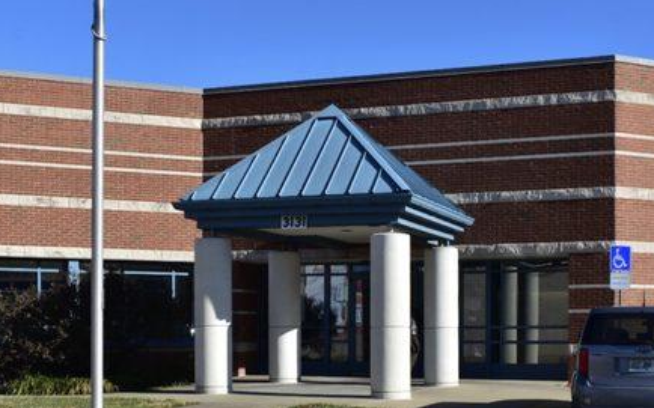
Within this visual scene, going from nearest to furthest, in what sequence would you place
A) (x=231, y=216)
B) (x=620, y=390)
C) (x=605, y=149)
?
(x=620, y=390) → (x=231, y=216) → (x=605, y=149)

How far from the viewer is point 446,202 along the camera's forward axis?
20.2 meters

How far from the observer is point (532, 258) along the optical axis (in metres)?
22.7

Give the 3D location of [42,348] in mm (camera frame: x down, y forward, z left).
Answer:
(2696, 20160, 5296)

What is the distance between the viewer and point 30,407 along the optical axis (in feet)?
52.5

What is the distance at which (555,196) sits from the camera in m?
22.2

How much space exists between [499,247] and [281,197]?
639 cm

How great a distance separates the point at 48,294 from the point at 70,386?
214 centimetres

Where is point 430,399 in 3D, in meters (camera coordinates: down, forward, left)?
(3.11, 17.31, -1.64)

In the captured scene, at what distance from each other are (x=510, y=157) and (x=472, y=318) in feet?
12.1

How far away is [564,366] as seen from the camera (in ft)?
74.0

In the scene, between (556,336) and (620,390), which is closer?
(620,390)

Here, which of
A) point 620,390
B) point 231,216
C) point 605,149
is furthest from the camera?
point 605,149

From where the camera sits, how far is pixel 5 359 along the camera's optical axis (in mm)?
20231

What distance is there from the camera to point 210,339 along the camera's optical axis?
61.0ft

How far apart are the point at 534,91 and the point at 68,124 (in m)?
9.90

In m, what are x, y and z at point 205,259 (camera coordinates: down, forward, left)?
(0.97, 18.87, 2.11)

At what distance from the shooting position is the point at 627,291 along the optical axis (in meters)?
21.7

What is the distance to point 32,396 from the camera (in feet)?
61.5

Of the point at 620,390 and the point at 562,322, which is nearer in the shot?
the point at 620,390

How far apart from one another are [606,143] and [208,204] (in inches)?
331

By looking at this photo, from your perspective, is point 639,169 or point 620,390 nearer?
point 620,390

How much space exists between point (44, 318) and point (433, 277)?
7456 mm
